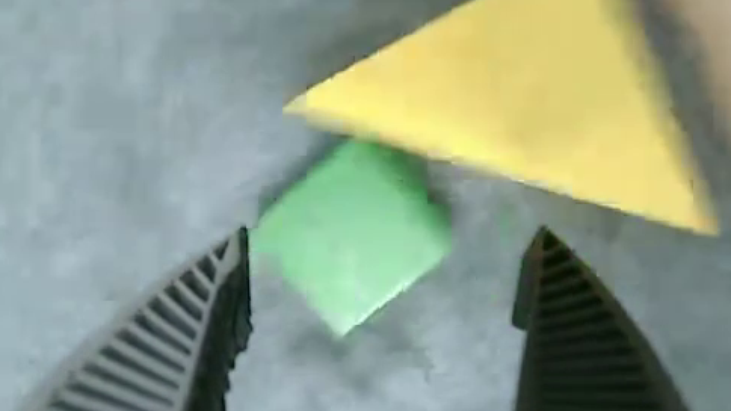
The green square is approximately 4.1 centimeters in width.
